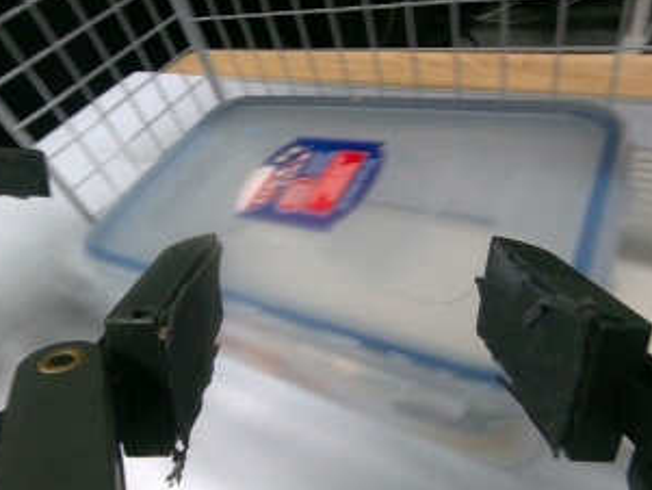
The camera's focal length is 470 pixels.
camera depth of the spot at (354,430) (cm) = 20
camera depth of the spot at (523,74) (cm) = 37
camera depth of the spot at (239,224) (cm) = 18
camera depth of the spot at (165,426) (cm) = 7
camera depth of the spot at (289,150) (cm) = 21
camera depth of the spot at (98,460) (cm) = 5
